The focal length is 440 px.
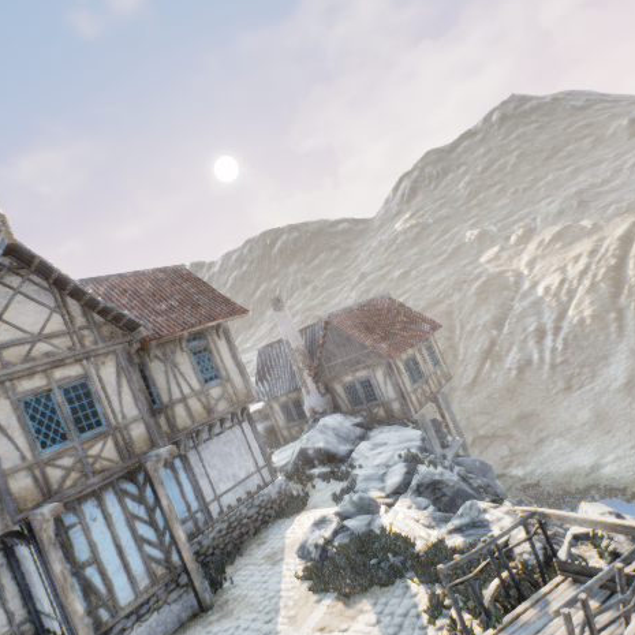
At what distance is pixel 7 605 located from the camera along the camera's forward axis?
9.22 meters

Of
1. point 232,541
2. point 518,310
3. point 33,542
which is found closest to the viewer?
point 33,542

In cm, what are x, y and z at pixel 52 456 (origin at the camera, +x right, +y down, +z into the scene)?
(-589, 311, 905)

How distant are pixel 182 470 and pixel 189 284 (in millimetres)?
6920

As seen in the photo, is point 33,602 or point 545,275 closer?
point 33,602

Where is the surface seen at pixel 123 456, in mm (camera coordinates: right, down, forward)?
(-4769, 3441, 10141)

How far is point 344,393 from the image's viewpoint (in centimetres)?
2250

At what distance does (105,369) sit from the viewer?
10622 millimetres

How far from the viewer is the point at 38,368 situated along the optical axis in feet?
31.0

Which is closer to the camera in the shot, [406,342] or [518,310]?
[406,342]

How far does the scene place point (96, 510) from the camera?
9491 mm

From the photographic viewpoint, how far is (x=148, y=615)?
9455mm

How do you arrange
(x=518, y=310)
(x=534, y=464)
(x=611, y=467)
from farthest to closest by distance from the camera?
(x=518, y=310), (x=534, y=464), (x=611, y=467)

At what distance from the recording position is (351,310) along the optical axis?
23.8 m

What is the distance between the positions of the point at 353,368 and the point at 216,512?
10428 millimetres

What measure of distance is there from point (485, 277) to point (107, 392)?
57681 mm

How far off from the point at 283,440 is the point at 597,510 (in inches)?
794

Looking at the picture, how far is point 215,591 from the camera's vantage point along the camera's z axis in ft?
35.5

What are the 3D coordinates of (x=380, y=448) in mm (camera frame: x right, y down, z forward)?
(2358, 5109, 16807)

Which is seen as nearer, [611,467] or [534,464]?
[611,467]

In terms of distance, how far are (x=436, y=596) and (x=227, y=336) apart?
10.3 metres

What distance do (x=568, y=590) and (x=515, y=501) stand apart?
1303 centimetres

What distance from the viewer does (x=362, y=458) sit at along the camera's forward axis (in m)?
16.7
